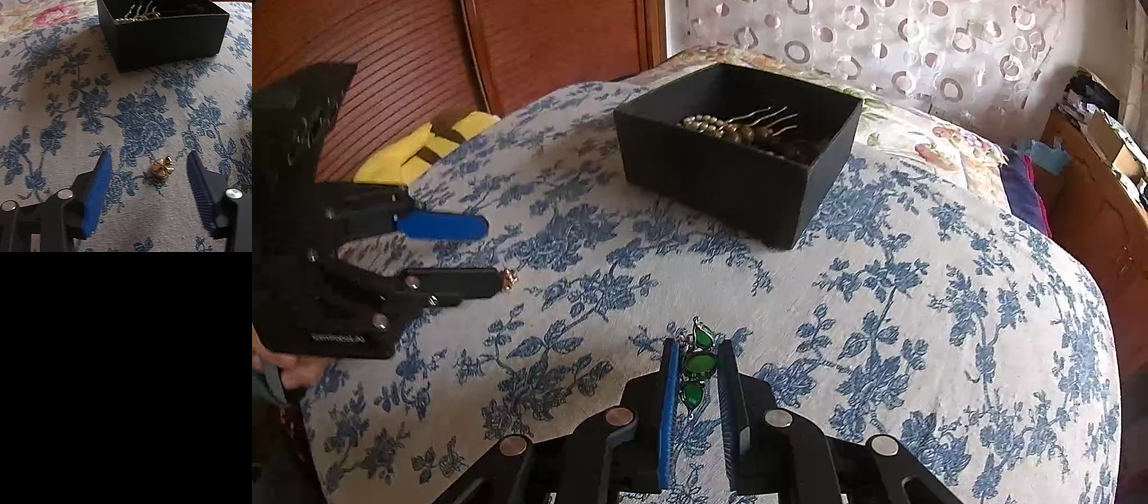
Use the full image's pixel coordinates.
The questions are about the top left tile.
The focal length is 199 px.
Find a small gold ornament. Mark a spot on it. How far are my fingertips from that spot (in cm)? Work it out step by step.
Where the fingertips would meet: pixel (149, 158), depth ≈ 13.1 cm
Small gold ornament: pixel (162, 168), depth ≈ 13.3 cm
Ahead = object depth - fingertip depth = 13.3 - 13.1 = 0.2 cm
Right of the fingertips ≈ 0.9 cm
Down from the fingertips ≈ 0.8 cm
Straight-line distance = √(ahead² + right² + down²) = √(0.2² + 0.9² + 0.8²) = 1.2 cm
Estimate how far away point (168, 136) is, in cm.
15.6
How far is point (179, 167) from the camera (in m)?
0.139
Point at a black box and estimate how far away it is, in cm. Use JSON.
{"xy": [162, 29], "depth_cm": 17.5}
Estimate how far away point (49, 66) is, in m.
0.209
